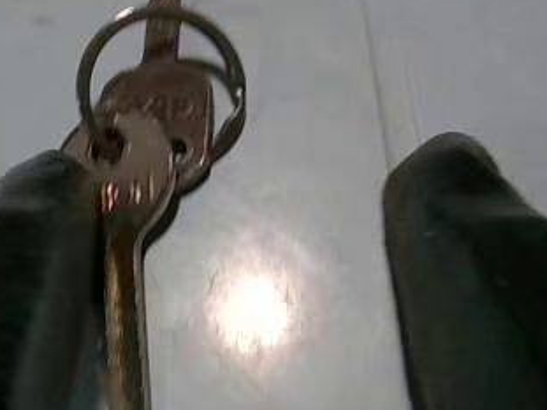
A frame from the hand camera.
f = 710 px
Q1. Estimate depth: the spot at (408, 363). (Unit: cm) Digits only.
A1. 10.2

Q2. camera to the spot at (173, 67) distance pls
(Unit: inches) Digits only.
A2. 4.5

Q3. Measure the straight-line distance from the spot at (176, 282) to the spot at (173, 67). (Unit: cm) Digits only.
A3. 3.5

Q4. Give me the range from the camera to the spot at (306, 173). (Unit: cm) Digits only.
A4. 11.1

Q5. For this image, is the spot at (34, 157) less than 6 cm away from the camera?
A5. nope

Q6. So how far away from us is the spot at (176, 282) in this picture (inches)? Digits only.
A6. 4.1

